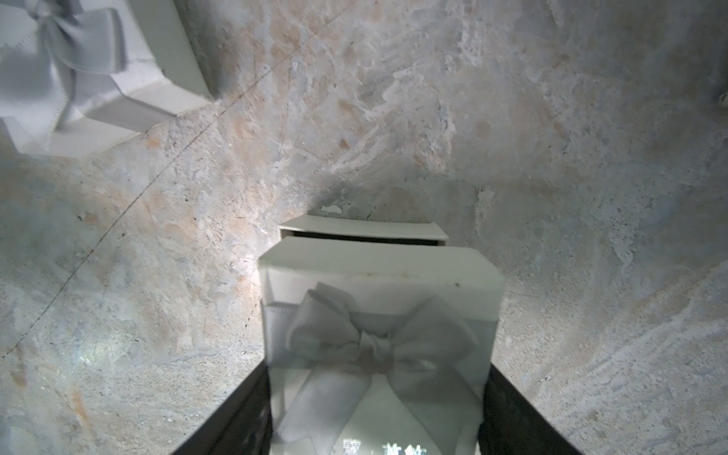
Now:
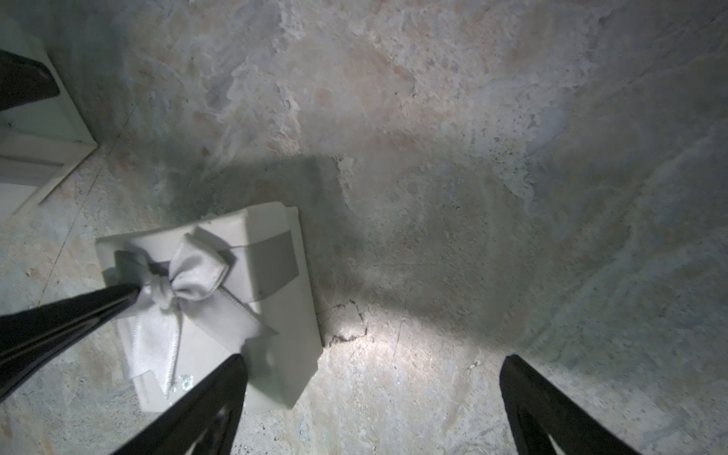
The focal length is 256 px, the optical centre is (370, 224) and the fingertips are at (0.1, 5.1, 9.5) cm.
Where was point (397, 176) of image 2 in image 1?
[528, 218]
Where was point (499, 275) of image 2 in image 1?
[585, 315]
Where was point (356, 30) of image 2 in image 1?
[531, 76]
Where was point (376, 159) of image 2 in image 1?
[514, 198]
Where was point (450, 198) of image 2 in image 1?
[567, 247]
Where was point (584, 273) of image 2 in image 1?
[647, 326]
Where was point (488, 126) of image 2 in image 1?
[616, 198]
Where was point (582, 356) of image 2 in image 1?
[626, 383]
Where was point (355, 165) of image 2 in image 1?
[494, 199]
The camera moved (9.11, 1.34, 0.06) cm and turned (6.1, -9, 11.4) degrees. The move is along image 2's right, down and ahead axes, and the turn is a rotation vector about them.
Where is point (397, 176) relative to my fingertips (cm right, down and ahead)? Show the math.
In image 1: (528, 218)
Lens distortion: small
With the camera's turn undone = (528, 218) rotated by (-6.1, 9, -11.4) degrees = (587, 207)
Disparity in x = 587 - 397 = 190 px
Pixels from centre = 587 - 370 = 217 px
Depth = (focal length * move right - pixels from centre * move ahead) / disparity = (256 * 9.11 - 217 * 0.06) / 190 = (2332.16 - 13.02) / 190 = 2319.14 / 190 = 12.2 cm
Right of the camera = (x - centre x) * depth / focal length = (397 - 370) * 12.2 / 256 = 1.3 cm
Down from the camera = (y - centre y) * depth / focal length = (176 - 224) * 12.2 / 256 = -2.3 cm
From the fingertips = (right, down, depth) - fingertips = (1.3, -2.3, 12.2) - (0.1, 5.1, 9.5) = (1.2, -7.4, 2.7) cm
Between the fingers? no
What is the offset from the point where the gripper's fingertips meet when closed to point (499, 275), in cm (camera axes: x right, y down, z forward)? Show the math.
In image 1: (585, 315)
Lens distortion: small
With the camera's turn undone = (585, 315) rotated by (-6.1, 9, -11.4) degrees = (697, 307)
Disparity in x = 697 - 499 = 198 px
Pixels from centre = 697 - 370 = 327 px
Depth = (focal length * move right - pixels from centre * move ahead) / disparity = (256 * 9.11 - 327 * 0.06) / 198 = (2332.16 - 19.62) / 198 = 2312.54 / 198 = 11.7 cm
Right of the camera = (x - centre x) * depth / focal length = (499 - 370) * 11.7 / 256 = 5.9 cm
Down from the camera = (y - centre y) * depth / focal length = (275 - 224) * 11.7 / 256 = 2.3 cm
From the fingertips = (right, down, depth) - fingertips = (5.9, 2.3, 11.7) - (0.1, 5.1, 9.5) = (5.8, -2.8, 2.2) cm
Between the fingers? no
